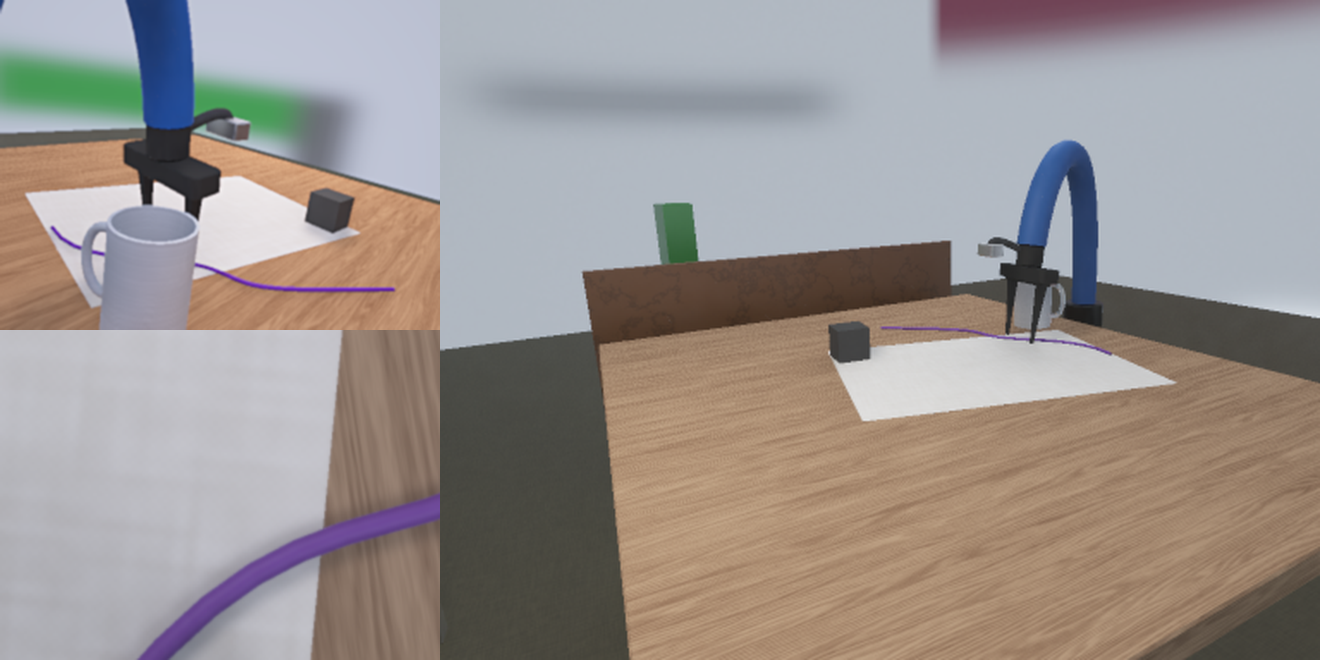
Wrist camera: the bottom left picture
Prompt: What's the camera depth reading for the spot at pixel (x=388, y=610)?
a) 6.7 inches
b) 10.6 inches
Response: a

Prompt: What's the camera depth reading for the spot at pixel (x=159, y=481)?
a) 9.6 inches
b) 6.5 inches
Response: b

Prompt: What's the camera depth reading for the spot at pixel (x=148, y=583)?
a) 13.0 inches
b) 26.1 inches
c) 52.2 inches
d) 6.5 inches
Response: d

Prompt: What's the camera depth reading for the spot at pixel (x=110, y=421)?
a) 48.3 inches
b) 24.6 inches
c) 6.4 inches
d) 12.5 inches
Response: c

